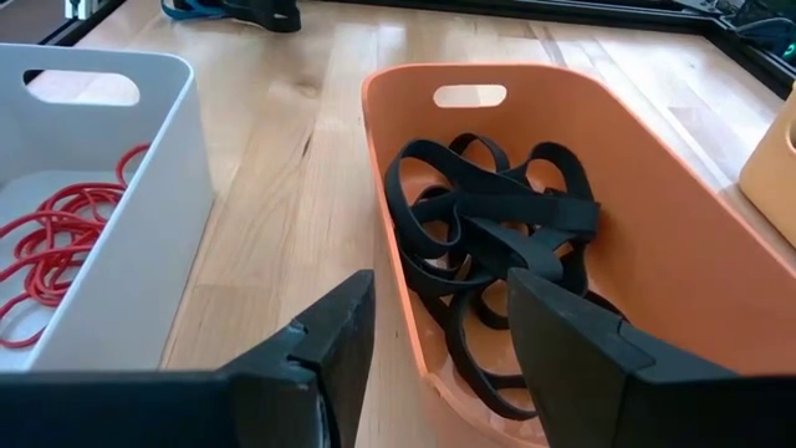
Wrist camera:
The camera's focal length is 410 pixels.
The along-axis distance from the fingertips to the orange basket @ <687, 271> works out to 76 mm.
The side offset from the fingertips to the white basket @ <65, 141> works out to 209 mm to the left.
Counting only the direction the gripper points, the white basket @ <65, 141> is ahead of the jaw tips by 146 mm.
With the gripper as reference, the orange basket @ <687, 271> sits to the right.
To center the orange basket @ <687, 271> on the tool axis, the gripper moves 128 mm to the right and 33 mm down.
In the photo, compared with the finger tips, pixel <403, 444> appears lower.
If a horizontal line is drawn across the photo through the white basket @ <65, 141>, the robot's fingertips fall below it.
